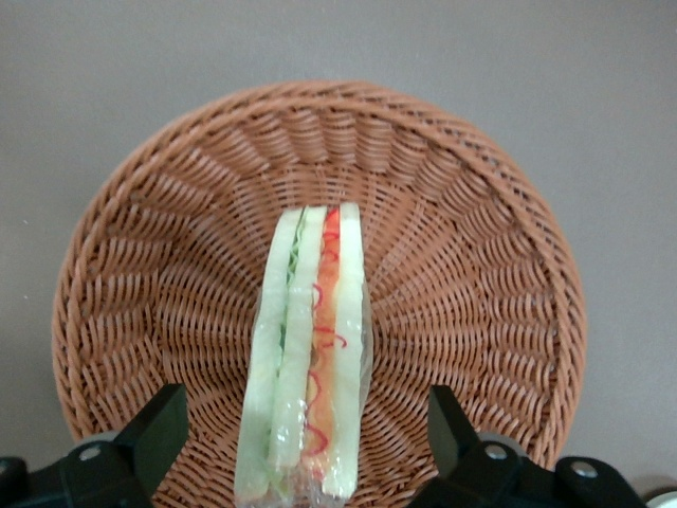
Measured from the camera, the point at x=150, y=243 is 9.6 in away.
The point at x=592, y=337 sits 11.2 in from the camera.
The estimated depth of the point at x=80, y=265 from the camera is 8.5 in.
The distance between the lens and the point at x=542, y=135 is 10.5 in.
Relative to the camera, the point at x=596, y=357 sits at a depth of 11.2 in.
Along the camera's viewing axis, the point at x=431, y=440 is 5.5 in out.
